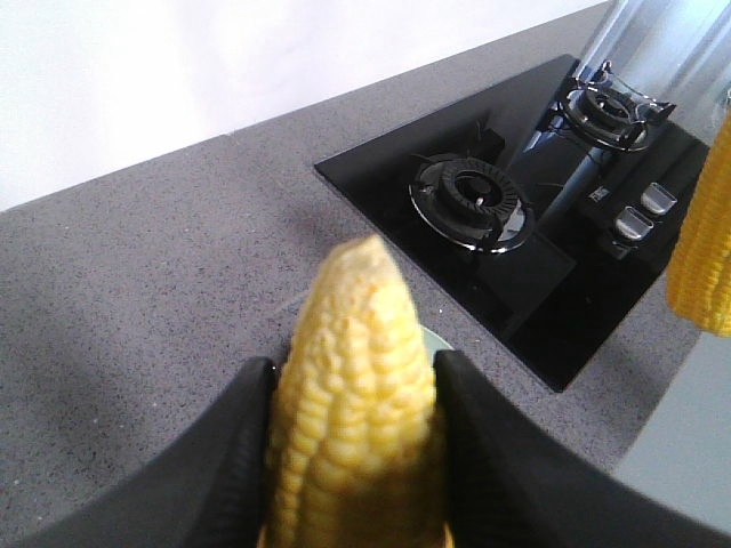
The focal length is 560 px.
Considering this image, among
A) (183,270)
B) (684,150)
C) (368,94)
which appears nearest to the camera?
(183,270)

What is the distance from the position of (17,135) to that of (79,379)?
23.4 cm

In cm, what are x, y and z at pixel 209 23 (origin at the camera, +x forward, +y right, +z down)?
(59.9, -15.3, -23.5)

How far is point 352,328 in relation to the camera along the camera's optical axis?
0.324 ft

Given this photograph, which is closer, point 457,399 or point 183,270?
point 457,399

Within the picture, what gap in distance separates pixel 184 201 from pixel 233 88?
0.156 m

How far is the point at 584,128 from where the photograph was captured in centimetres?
95.3

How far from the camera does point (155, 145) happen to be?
0.657 meters

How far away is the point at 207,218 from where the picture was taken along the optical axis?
2.067 feet

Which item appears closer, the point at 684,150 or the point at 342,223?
the point at 342,223

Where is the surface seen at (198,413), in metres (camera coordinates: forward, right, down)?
(0.466, -0.129, 0.138)

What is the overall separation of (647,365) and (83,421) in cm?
59.0

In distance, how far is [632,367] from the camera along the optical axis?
2.134 feet

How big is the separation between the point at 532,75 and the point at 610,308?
0.529 meters

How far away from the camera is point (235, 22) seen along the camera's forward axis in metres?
0.623

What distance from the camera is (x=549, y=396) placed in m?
0.595

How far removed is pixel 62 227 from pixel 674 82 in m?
1.193

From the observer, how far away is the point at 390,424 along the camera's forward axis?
0.100m

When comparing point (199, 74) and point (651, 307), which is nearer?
point (199, 74)

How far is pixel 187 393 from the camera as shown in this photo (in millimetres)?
496

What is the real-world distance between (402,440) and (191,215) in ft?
1.855

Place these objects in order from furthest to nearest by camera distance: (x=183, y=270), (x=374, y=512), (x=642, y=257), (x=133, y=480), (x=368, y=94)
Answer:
(x=368, y=94) > (x=642, y=257) > (x=183, y=270) > (x=374, y=512) > (x=133, y=480)

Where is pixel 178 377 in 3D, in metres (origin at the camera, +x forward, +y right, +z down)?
(0.504, -0.157, 0.117)
